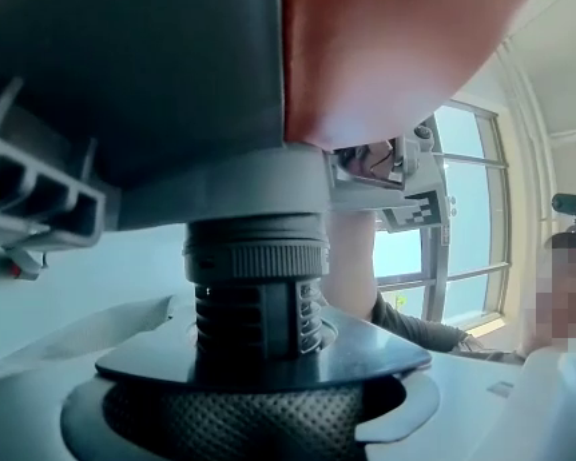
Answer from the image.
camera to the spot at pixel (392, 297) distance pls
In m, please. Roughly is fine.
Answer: 2.34 metres
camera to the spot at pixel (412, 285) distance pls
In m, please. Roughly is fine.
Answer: 2.26 metres
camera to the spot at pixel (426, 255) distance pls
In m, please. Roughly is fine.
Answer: 2.35 metres
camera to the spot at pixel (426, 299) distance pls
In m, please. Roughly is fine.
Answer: 2.38 metres
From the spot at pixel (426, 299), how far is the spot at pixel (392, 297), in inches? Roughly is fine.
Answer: 22 inches
